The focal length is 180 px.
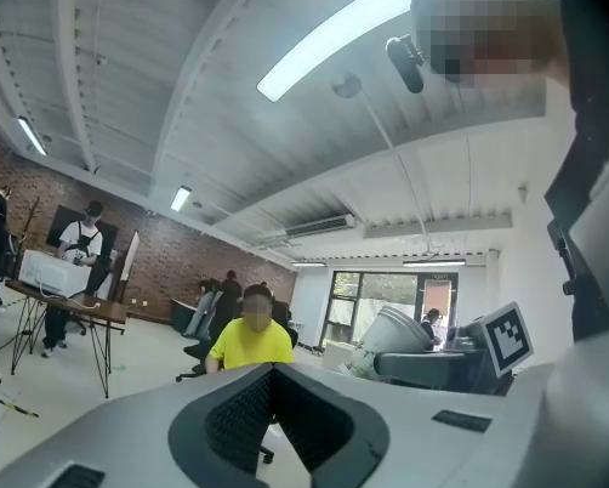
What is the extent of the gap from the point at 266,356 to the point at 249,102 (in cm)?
224.5

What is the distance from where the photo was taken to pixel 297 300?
577.8 cm

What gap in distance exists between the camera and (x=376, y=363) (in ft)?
0.523

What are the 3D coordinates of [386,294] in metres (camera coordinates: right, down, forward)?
(2.313, 1.351, 4.896)

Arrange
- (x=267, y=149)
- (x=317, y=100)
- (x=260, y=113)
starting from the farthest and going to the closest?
(x=267, y=149) → (x=260, y=113) → (x=317, y=100)

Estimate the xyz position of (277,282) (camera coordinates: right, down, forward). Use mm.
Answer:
(-899, 1274, 5971)

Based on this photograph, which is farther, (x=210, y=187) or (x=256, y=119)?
(x=210, y=187)

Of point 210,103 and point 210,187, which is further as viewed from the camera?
point 210,187

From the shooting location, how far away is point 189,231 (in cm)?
410.1

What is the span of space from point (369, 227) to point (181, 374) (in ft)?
12.627

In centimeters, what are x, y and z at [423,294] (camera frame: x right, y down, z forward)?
(309.2, 119.8, 428.8)

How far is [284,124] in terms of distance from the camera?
1828 mm

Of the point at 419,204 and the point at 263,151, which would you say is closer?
the point at 263,151

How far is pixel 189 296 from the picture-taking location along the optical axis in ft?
12.609

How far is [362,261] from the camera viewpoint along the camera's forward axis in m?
5.322

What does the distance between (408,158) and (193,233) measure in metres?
4.604

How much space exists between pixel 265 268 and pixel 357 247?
287.3cm

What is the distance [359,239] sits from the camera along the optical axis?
353.4 cm

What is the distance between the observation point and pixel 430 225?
9.654 ft

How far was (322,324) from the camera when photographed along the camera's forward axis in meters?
5.172

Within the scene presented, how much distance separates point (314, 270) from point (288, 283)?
1096 mm

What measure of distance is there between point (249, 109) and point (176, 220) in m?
3.471

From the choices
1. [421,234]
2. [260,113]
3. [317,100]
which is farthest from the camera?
[421,234]
